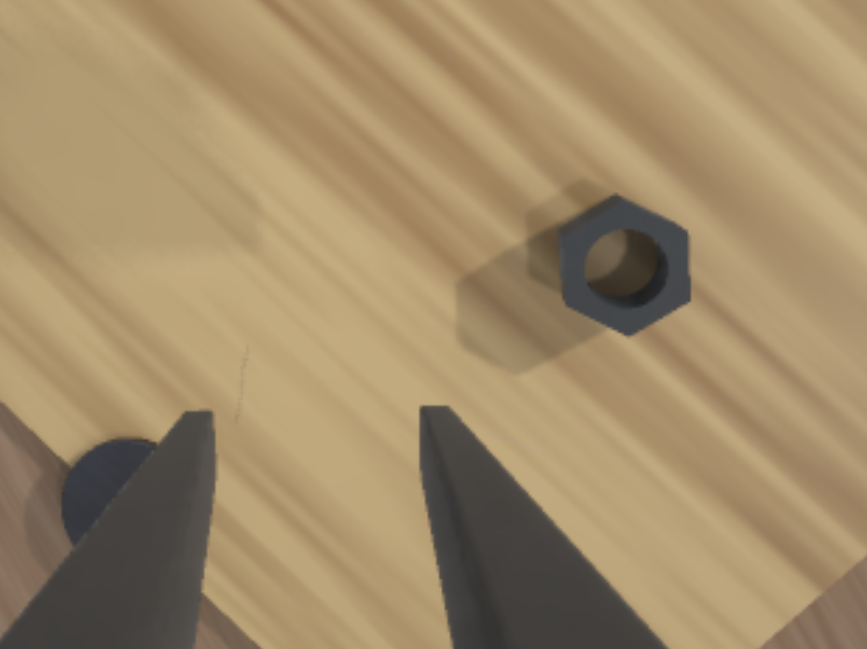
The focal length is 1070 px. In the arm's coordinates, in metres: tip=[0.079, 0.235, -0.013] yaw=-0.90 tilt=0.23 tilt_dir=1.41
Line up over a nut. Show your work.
Nut: at (636, 303)
Spot straight below the gripper: (370, 316)
Offset right in the image ≈ 0.037 m
Offset up in the image ≈ 0.003 m
Image right, in the arm's axes = (cos(yaw), sin(yaw)) = (cos(-0.90), sin(-0.90)) = (0.622, -0.783)
Image up, in the arm's axes = (-sin(yaw), cos(yaw)) = (0.783, 0.622)
Move = offset right × image right + offset up × image up = 0.037 × (0.622, -0.783) + 0.003 × (0.783, 0.622) = (0.025, -0.027) m
Goal = tip + move = (0.079, 0.235) + (0.025, -0.027) = (0.104, 0.208) m
Distance to move = √(0.025² + (-0.027)²) = 0.037 m
Lined up to begin with (within 0.02 m)? 0.037 ≥ 0.02, so no
